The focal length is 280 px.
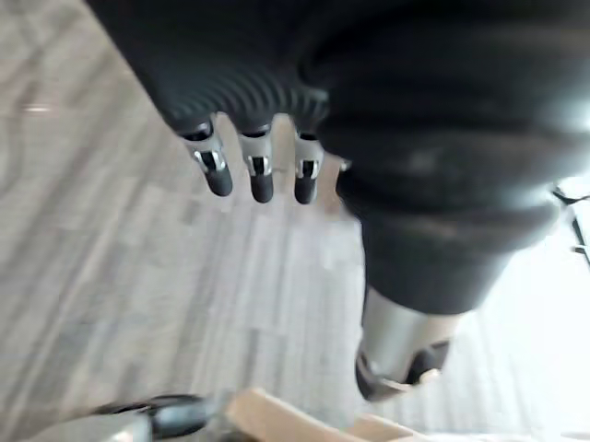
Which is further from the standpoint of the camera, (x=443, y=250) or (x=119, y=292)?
(x=119, y=292)

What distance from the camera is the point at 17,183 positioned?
512mm

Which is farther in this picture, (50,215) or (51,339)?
(50,215)

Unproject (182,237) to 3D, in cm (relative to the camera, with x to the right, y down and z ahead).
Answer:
(-26.6, 1.7, 62.4)

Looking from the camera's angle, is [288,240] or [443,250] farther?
[288,240]

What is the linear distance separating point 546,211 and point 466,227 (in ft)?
0.060

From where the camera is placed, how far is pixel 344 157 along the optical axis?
66 mm

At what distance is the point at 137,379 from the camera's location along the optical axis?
477mm

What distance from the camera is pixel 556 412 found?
37.67 inches

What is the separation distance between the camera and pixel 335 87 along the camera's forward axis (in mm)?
60

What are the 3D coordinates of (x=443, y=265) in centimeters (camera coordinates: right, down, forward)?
(3.6, 0.9, 7.1)

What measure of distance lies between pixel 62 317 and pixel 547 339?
157.0cm

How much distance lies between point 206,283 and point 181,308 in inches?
2.79

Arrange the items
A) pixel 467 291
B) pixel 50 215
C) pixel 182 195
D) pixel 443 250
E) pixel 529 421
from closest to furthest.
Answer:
pixel 443 250, pixel 467 291, pixel 50 215, pixel 182 195, pixel 529 421

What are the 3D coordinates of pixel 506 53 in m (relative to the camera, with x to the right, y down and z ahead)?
(0.036, -0.031, 0.049)

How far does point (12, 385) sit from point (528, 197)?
630 mm

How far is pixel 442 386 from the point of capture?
801mm

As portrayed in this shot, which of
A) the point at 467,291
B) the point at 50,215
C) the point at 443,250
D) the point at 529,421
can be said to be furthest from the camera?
the point at 529,421

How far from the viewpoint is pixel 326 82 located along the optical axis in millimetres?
60

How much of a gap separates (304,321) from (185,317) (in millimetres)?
273

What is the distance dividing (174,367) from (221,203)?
37.8 cm

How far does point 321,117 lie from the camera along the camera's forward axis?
0.218 feet

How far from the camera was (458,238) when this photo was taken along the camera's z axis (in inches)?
2.49
